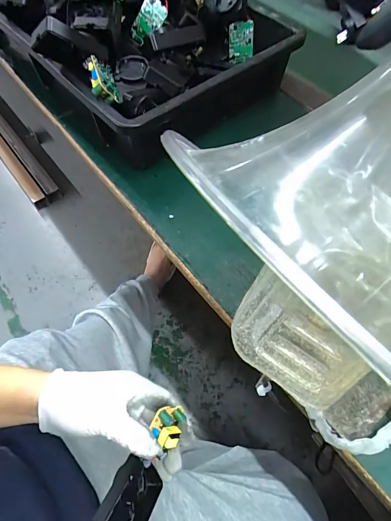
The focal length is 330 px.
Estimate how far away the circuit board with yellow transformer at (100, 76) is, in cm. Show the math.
Edge pixels: (92, 55), (109, 103)
Physical size ≈ 5.7 cm
Apparent size = √((109 - 92)² + (103 - 55)²) = 51 px
Distance from the camera = focal length · physical size / apparent size = 330 · 5.7 / 51 = 36.9 cm
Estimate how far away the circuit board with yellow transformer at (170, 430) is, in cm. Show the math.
Edge pixels: (164, 406), (164, 454)
Physical size ≈ 4.5 cm
Apparent size = 454 - 406 = 48 px
Distance from the camera = focal length · physical size / apparent size = 330 · 4.5 / 48 = 30.9 cm
